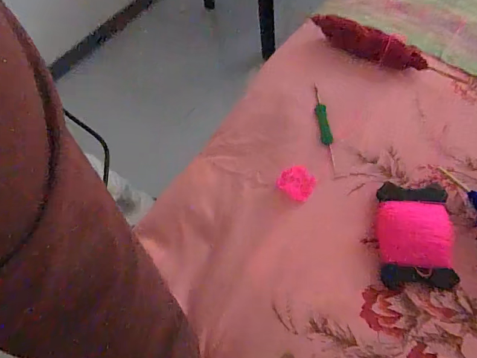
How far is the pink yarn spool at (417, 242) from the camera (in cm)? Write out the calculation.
Edge pixels: (390, 182), (390, 288)
True size ≈ 12.6 cm
Apparent size = 288 - 182 = 106 px
Focal length ≈ 370 px
Distance = focal length · true size / apparent size = 370 · 12.6 / 106 = 44.0 cm
